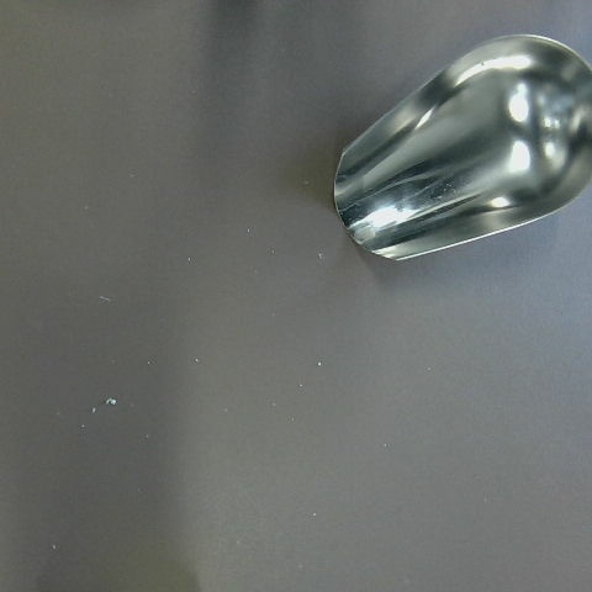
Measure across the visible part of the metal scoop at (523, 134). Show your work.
Real size ≈ 9.6 cm
Opposite edges: (470, 51), (567, 202)
Size in pixels = sqrt((567 - 470)^2 + (202 - 51)^2) = 179 px
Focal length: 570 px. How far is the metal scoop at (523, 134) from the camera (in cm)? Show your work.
Distance = focal length * real size / size in pixels = 570 * 9.6 / 179 = 30.6 cm
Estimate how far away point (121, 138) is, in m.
0.32
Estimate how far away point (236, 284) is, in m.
0.32
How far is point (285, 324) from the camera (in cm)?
32.4
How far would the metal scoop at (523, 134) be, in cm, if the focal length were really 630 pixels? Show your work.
Distance = focal length * real size / size in pixels = 630 * 9.6 / 179 = 33.8 cm
